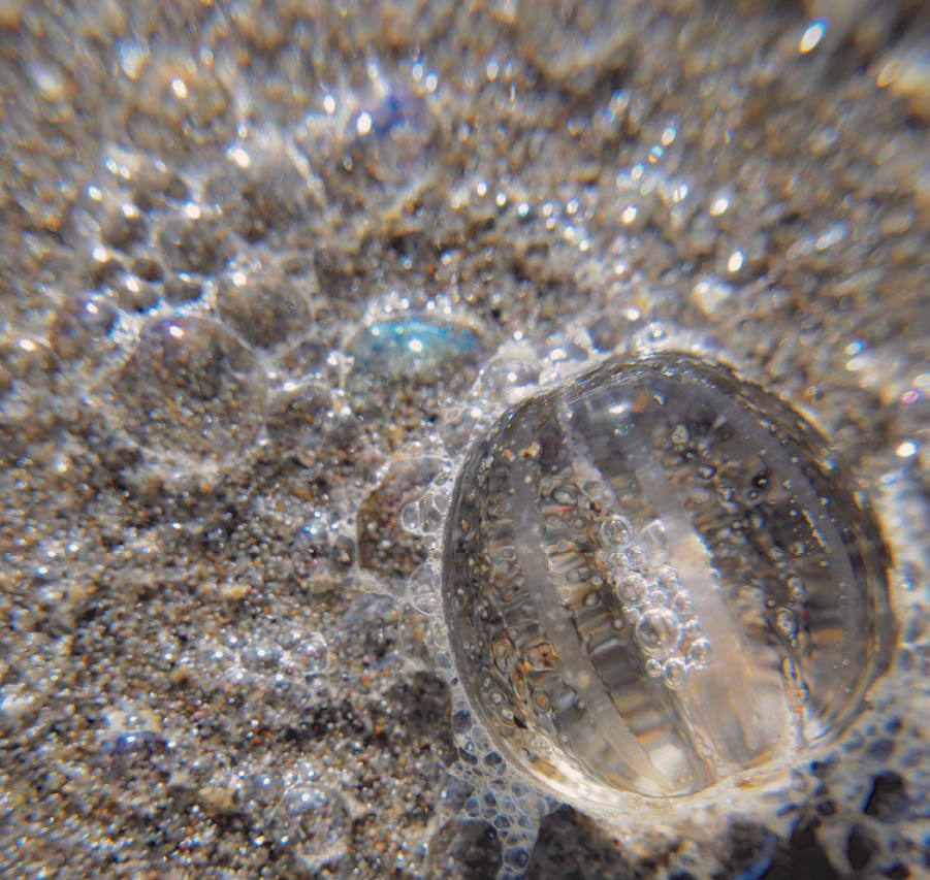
> Hey, how wide's the sea gooseberry?
The sea gooseberry measures 15 millimeters across.
> Quick one: depth of the sea gooseberry?
From the lens, the sea gooseberry is about 22 millimeters away.
